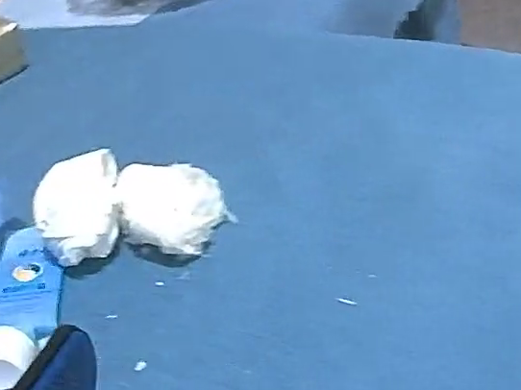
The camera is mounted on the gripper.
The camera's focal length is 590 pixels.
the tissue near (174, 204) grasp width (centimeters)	5.8
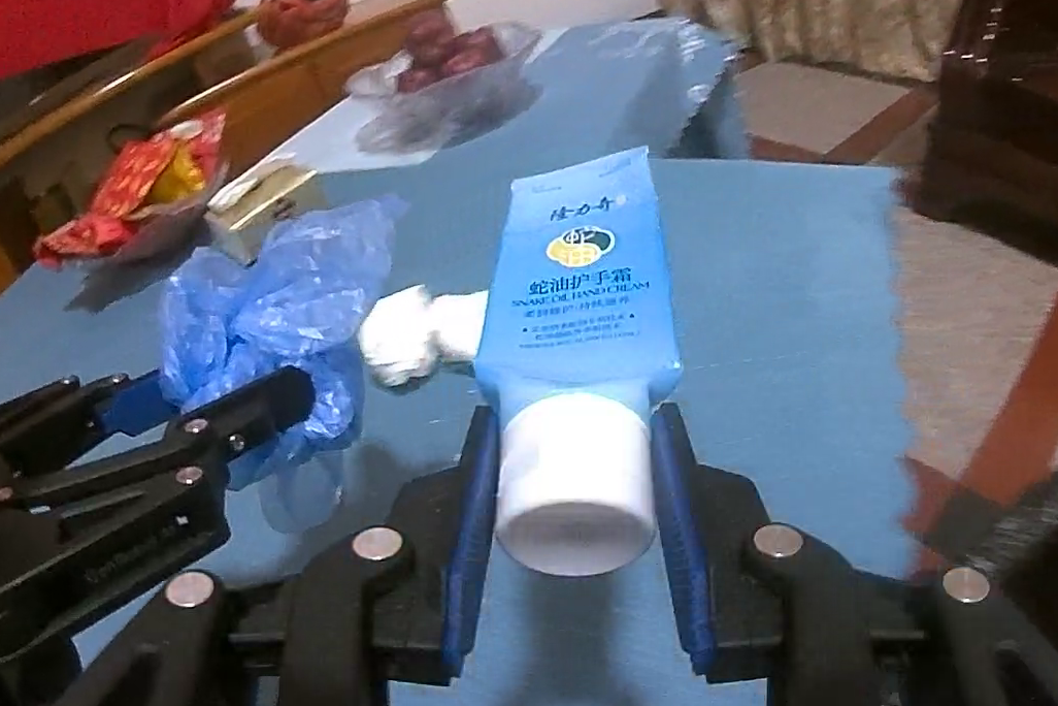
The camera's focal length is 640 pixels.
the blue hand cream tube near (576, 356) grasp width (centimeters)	4.3
